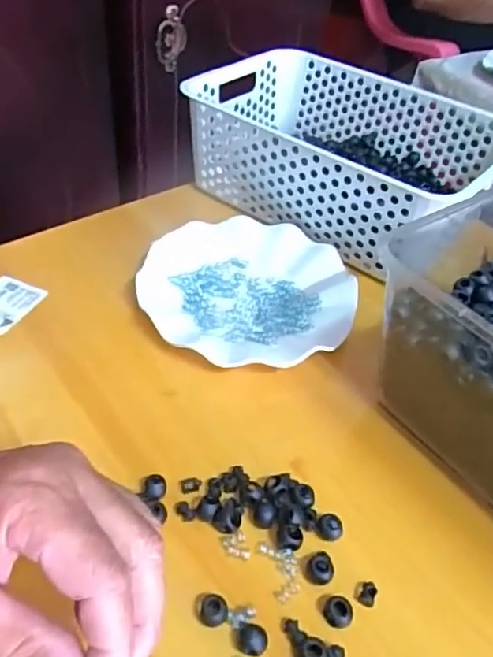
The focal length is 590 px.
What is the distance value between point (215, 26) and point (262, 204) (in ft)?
1.480

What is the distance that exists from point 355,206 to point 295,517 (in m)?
0.272

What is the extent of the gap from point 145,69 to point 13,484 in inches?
29.92

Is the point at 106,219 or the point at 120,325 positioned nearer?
the point at 120,325

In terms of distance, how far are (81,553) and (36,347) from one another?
0.934 feet

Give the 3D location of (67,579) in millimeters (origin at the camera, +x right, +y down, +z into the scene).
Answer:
(-63, 87, 215)

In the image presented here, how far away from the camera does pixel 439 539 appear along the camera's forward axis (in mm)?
375

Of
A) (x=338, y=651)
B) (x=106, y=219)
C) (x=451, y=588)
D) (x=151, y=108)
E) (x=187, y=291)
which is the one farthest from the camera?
(x=151, y=108)

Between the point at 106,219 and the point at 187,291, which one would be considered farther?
the point at 106,219

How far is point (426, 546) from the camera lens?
0.371 meters

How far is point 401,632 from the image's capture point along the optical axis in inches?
13.38

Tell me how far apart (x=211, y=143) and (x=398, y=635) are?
457 mm

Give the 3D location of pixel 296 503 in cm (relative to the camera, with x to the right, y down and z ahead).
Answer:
(3.1, 10.9, 38.1)

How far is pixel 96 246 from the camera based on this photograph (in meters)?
0.560

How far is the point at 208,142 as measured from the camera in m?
0.597

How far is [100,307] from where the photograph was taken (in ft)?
1.644

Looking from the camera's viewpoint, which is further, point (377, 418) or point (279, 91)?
point (279, 91)

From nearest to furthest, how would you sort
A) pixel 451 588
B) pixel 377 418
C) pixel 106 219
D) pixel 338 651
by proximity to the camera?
pixel 338 651, pixel 451 588, pixel 377 418, pixel 106 219

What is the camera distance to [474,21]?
3.352 ft

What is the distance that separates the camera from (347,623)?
33.3 centimetres

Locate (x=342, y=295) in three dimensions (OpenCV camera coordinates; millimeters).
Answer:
(83, -29, 511)

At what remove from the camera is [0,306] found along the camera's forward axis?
495 millimetres

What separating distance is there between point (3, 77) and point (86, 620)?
2.420ft
